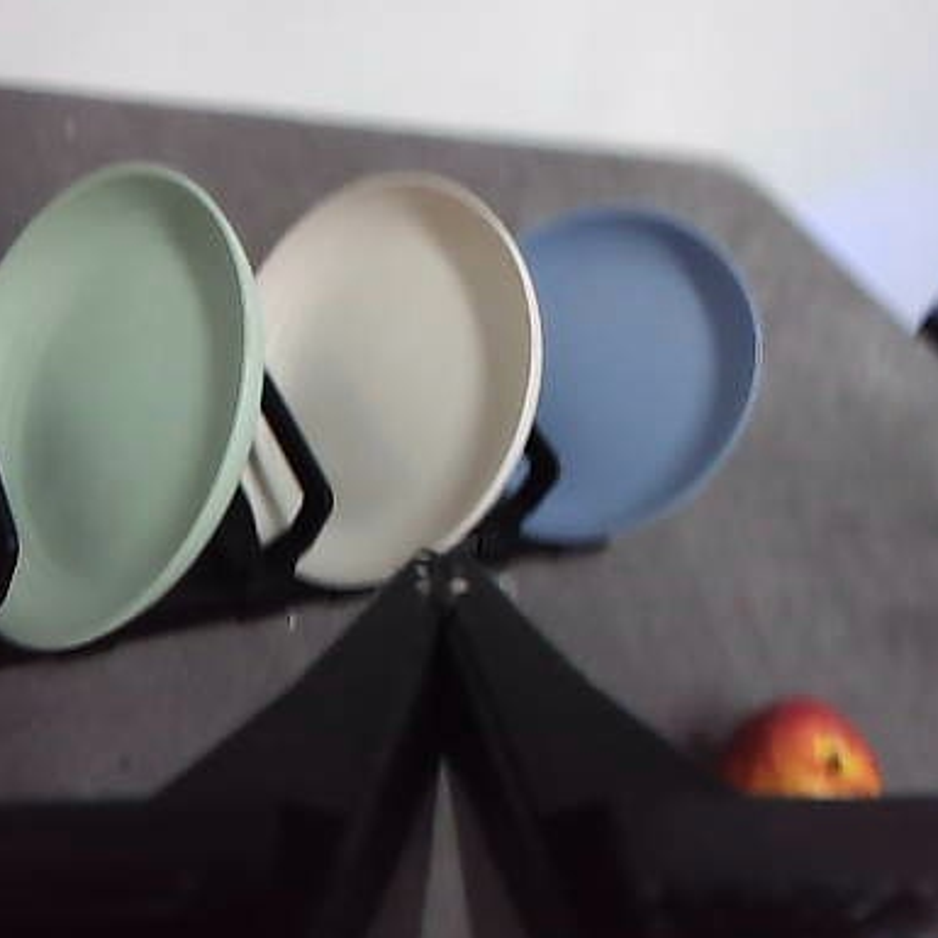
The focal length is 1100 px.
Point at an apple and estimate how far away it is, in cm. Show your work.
Position in the image: (793, 751)
Edge pixels: (727, 747), (871, 747)
Span in the image = 871 - 727 = 144 px
True span ≈ 6.6 cm
Distance = focal length · true span / span in the image = 1100 · 6.6 / 144 = 50.4 cm
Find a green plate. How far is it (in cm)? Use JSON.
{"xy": [115, 339], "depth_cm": 47.9}
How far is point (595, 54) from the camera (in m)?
0.993
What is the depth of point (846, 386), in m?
0.921
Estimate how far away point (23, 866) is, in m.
0.054
